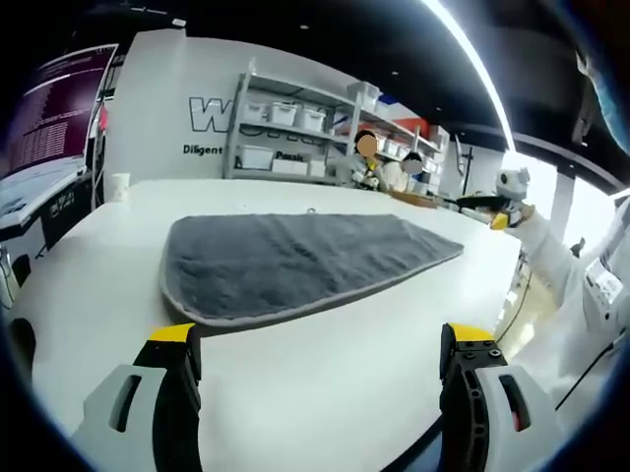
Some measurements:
depth at the point at (220,77) (cm) ... 185.7
estimated depth of the point at (403,239) (cm) ... 48.5
the point at (176,147) distance from the point at (259,379) (cm) ... 277.8
nearer of the point at (416,389) and the point at (141,211) ... point at (416,389)
the point at (259,379) depth (cm) ... 12.1
camera range to the point at (176,147) (cm) ... 195.6
Euclidean the point at (141,211)–the point at (403,239) (cm) ... 66.3
